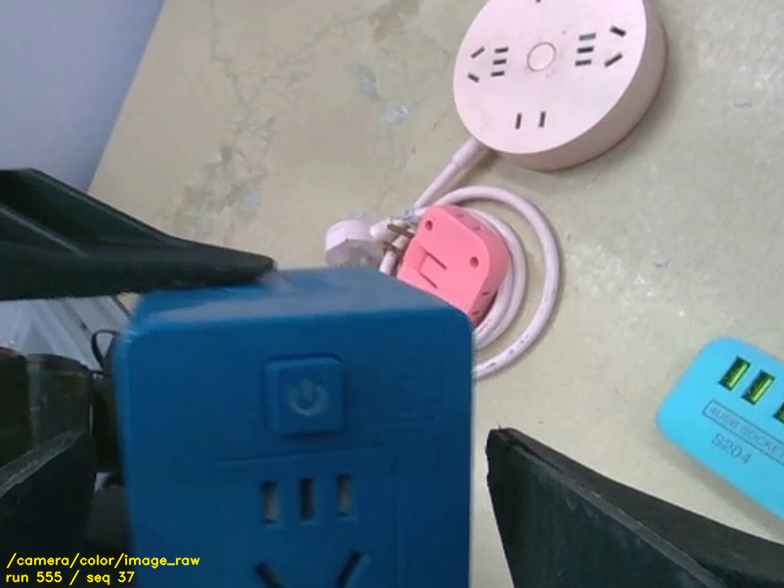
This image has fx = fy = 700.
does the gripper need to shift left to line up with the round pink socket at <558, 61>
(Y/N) N.
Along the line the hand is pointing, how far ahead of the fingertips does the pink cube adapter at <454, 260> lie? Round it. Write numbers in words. Seven inches.
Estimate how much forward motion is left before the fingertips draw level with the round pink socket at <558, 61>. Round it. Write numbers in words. Nine inches.
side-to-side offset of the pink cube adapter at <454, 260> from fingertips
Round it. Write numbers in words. Right: three inches.
